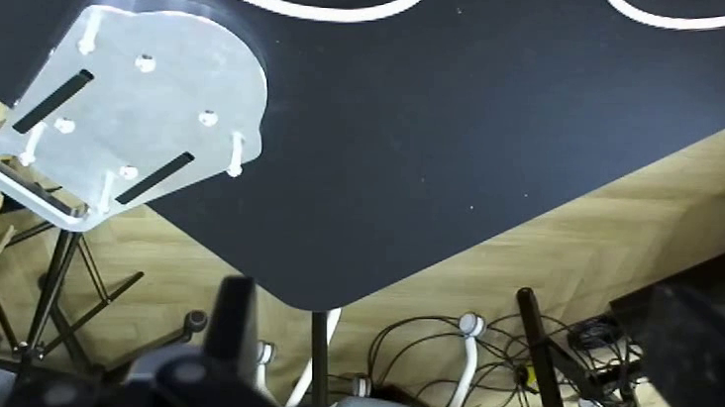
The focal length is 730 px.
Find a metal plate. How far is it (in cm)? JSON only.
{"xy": [167, 106], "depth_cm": 60.2}
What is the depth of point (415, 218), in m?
0.73
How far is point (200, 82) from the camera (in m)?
0.59
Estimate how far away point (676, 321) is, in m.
0.15
